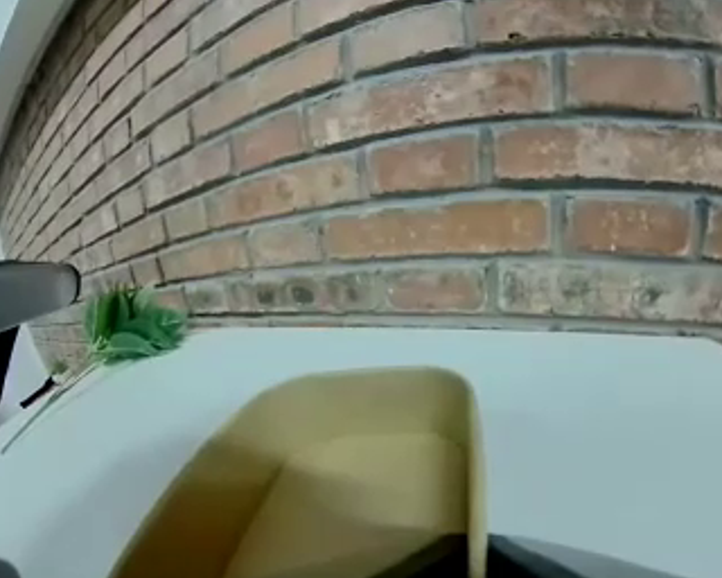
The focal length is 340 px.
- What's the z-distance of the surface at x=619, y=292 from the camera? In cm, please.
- 23.5 centimeters
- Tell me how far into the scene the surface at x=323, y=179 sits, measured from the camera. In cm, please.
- 36.4 centimeters
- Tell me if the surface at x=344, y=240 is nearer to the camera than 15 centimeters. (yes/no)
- No
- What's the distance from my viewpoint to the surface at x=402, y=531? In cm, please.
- 12.3 centimeters
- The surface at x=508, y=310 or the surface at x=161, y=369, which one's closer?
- The surface at x=508, y=310
